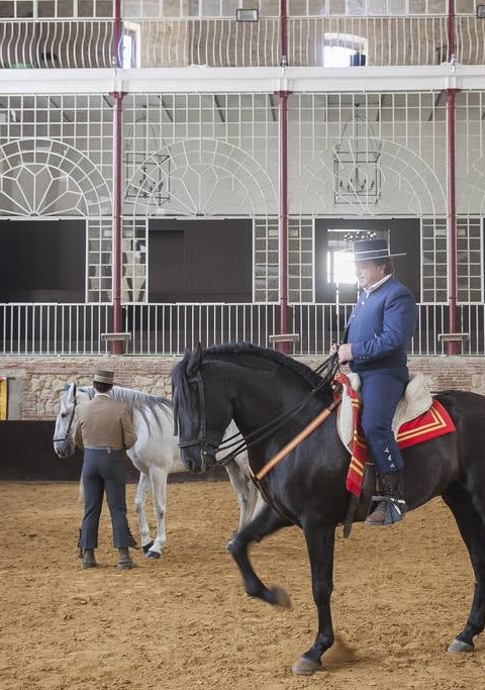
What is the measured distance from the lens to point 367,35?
20.0 meters

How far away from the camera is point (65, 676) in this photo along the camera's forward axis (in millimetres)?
5092

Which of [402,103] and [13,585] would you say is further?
[402,103]

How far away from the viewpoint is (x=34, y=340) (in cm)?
1809

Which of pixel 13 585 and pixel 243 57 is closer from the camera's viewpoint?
pixel 13 585

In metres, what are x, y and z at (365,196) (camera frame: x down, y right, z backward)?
(-3.34, 2.76, -19.73)

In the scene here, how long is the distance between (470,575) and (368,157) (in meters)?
13.8

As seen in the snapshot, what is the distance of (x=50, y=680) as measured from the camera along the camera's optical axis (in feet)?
16.5

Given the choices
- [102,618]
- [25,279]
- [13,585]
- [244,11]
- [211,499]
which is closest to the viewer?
[102,618]

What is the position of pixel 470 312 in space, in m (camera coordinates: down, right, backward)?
(-0.69, 4.89, -18.83)

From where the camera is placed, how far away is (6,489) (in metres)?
14.9

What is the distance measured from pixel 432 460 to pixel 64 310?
13672 mm

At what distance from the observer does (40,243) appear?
21531 millimetres

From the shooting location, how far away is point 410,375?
217 inches

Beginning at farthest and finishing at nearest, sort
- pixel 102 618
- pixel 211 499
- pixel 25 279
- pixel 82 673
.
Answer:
1. pixel 25 279
2. pixel 211 499
3. pixel 102 618
4. pixel 82 673

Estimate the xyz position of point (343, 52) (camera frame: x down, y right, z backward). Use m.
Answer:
(-6.91, 2.37, -20.63)

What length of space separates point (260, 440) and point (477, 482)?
1388 mm

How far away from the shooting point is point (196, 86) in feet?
55.5

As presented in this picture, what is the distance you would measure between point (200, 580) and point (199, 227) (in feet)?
49.3

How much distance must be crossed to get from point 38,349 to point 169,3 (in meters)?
8.87

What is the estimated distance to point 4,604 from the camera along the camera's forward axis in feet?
23.0

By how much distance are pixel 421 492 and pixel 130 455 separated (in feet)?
16.2

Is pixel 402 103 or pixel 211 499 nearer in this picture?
pixel 211 499
